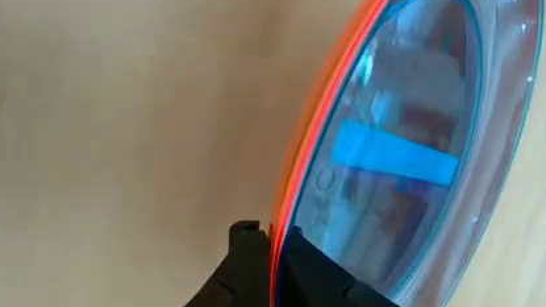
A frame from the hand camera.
<question>I wonder if the point at (513, 225) is further away from the camera than the point at (320, 70).
(A) No
(B) Yes</question>
<answer>B</answer>
<question>Please compare the point at (488, 302) and the point at (194, 152) and say which is nearer to the camera.
(A) the point at (488, 302)
(B) the point at (194, 152)</question>
<answer>B</answer>
<question>Work out how far the point at (542, 46) is from the camera's viewpoint.
(A) 183mm
(B) 259mm</question>
<answer>B</answer>
<question>how about the point at (519, 148), is it farther than 600mm from the camera
(A) No
(B) Yes</question>
<answer>A</answer>
<question>Please report the distance between the lens and the point at (196, 21).
(A) 307mm
(B) 148mm</question>
<answer>B</answer>
<question>Give the 3D distance separating the point at (196, 21) and the point at (194, 152).
(A) 101mm
(B) 46mm</question>
<answer>B</answer>
<question>The point at (542, 46) and the point at (519, 148): distance?
(A) 250mm
(B) 515mm
(C) 121mm
(D) 59mm</question>
<answer>D</answer>
